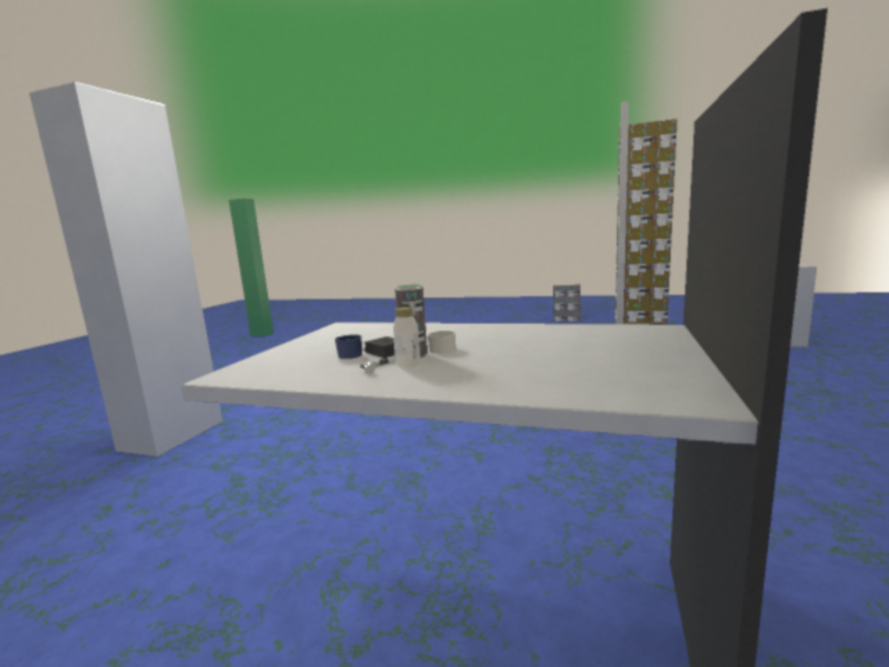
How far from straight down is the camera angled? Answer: around 77 degrees
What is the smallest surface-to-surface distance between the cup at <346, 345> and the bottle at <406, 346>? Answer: around 10 centimeters
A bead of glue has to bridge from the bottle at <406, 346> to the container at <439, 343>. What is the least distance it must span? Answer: around 5 centimeters
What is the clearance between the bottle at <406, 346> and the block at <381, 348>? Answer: around 4 centimeters
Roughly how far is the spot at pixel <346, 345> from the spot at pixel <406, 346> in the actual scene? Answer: around 14 centimeters
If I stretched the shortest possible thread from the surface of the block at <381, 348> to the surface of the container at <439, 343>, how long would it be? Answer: around 4 centimeters
